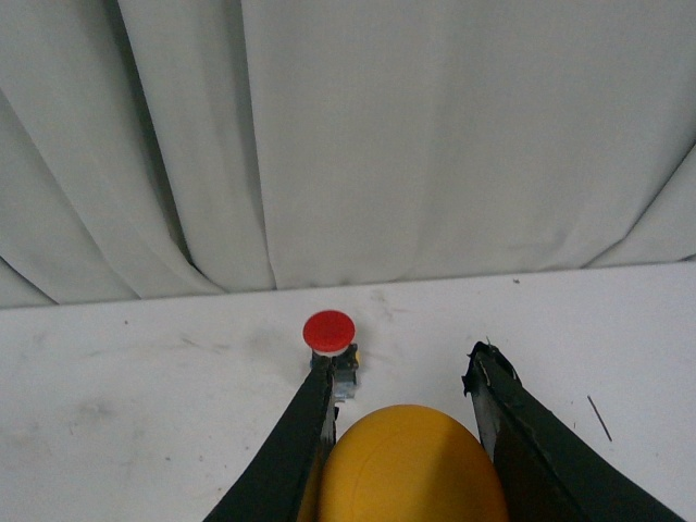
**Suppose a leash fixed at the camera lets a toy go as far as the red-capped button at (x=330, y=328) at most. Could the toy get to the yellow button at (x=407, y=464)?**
yes

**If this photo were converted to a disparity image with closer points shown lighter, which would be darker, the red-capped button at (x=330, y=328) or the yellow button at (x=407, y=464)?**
the red-capped button

